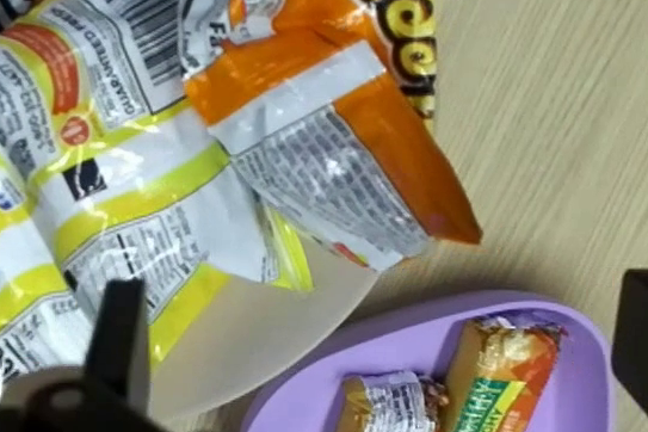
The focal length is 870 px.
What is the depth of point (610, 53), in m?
0.361
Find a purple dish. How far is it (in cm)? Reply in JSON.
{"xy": [399, 341], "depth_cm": 40.3}
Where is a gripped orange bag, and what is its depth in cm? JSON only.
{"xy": [309, 45], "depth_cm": 20.2}
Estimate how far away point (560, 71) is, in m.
0.360
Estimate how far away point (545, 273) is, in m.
0.408
